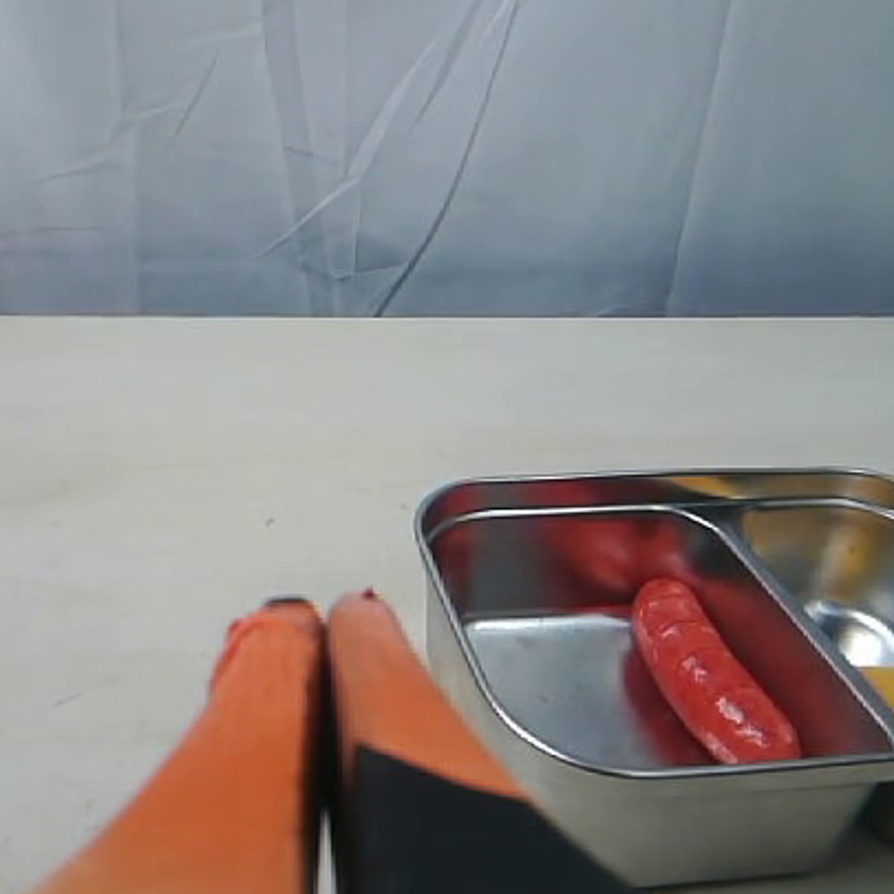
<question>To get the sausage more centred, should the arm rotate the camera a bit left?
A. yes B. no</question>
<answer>B</answer>
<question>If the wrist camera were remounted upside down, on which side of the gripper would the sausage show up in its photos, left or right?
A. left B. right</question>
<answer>A</answer>
